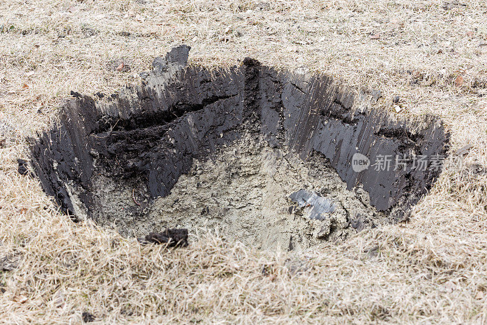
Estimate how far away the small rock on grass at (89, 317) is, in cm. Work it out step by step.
Endpoints: (81, 317), (95, 317)
Actual span ≈ 8.0 cm
Span in pixels = 95 - 81 = 14 px
Focal length ≈ 370 px
Depth = focal length × actual span / span in pixels = 370 × 8.0 / 14 = 211.4 cm
